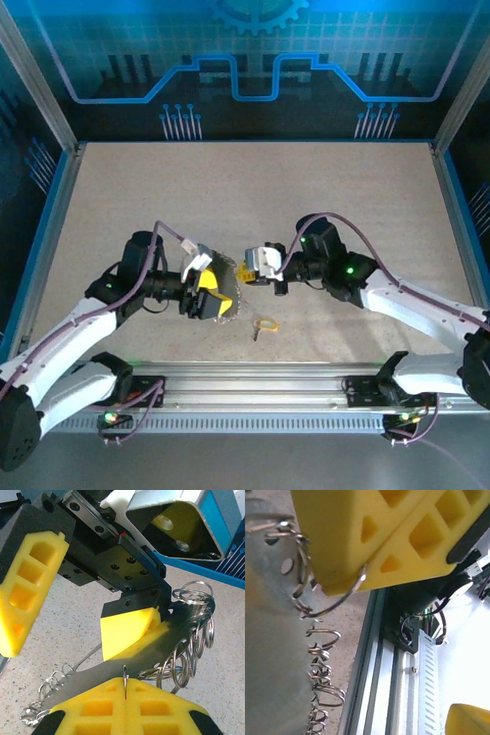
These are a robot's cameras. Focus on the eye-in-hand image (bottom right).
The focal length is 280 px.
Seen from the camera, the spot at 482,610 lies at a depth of 29.3 inches.
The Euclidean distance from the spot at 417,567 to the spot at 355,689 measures 11.1 inches.
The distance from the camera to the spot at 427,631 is 20.4 inches.
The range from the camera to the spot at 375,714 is 13.4 inches.
